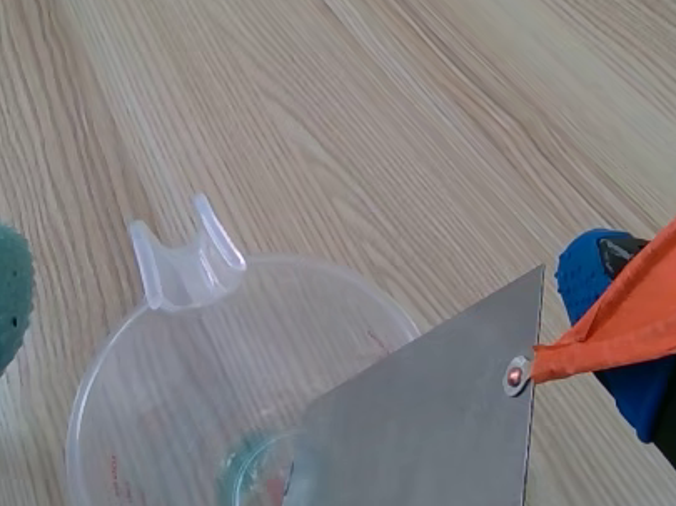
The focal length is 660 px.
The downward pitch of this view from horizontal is 58°.
